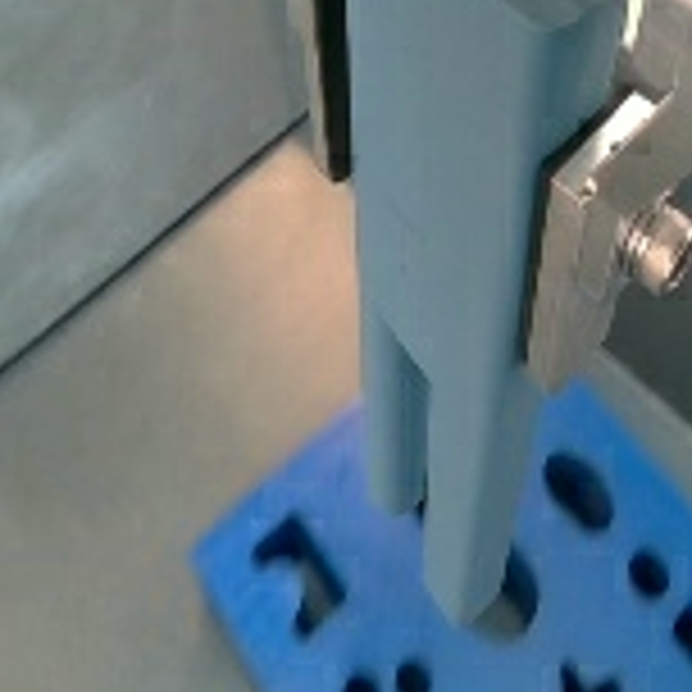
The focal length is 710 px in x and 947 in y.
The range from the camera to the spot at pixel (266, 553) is 405 mm.
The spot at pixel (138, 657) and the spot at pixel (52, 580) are 69 mm apart.
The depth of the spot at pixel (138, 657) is 421 mm.
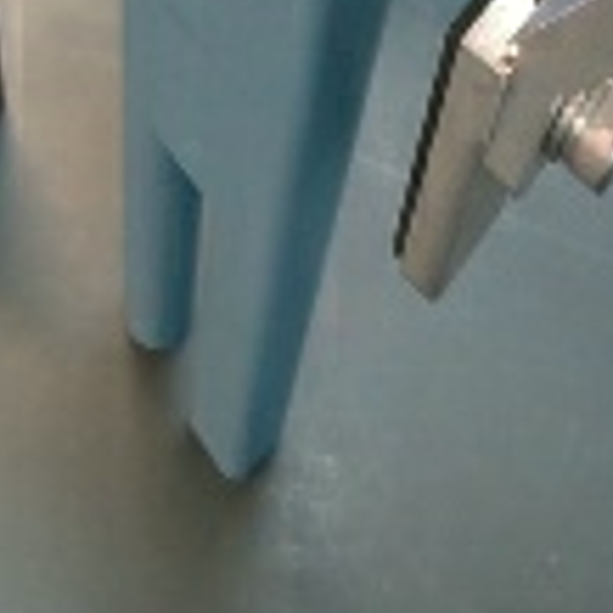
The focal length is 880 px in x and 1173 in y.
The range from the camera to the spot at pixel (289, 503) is 230 mm.
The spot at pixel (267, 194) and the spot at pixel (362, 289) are 107 mm apart.
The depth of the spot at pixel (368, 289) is 259 mm.
